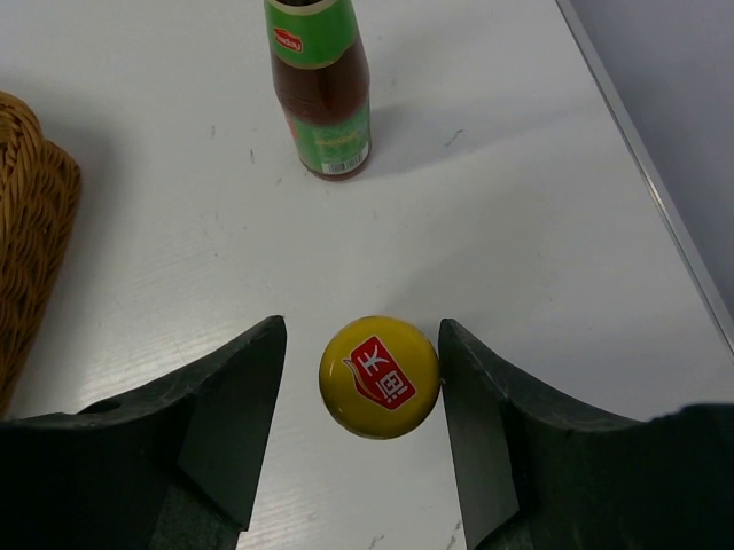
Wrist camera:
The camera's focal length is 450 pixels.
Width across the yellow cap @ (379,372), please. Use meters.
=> about 0.038 m
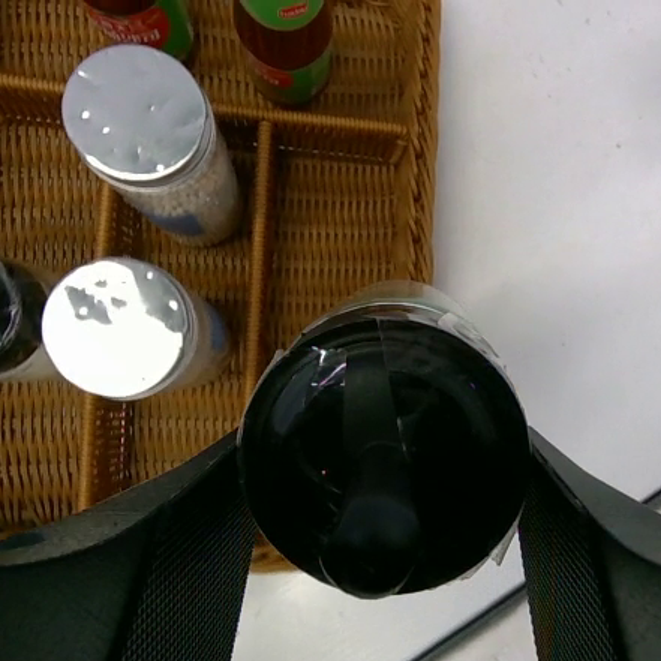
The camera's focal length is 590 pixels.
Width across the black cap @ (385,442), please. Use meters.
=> about 0.057 m
